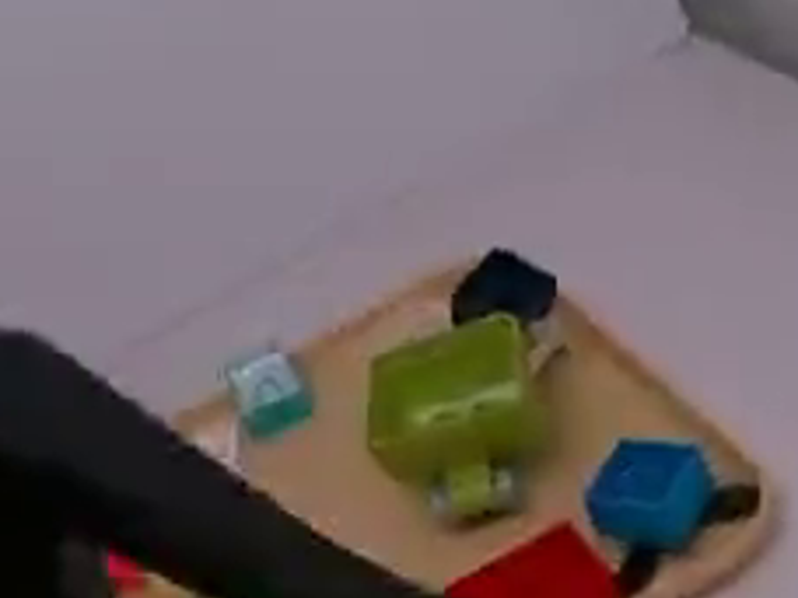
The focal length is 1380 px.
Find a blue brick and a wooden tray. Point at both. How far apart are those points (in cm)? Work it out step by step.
Blue brick: at (652, 487), depth ~ 46.5 cm
Wooden tray: at (607, 393), depth ~ 55.8 cm
Gap across the image ~ 2.9 cm
Depth gap = 55.8 - 46.5 = 9.3 cm
Total distance = sqrt(gap across the image**2 + depth gap**2) = sqrt(2.9**2 + 9.3**2) = 9.7 cm
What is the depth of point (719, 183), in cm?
65.6
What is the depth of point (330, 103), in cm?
78.1
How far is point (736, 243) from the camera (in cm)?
60.9
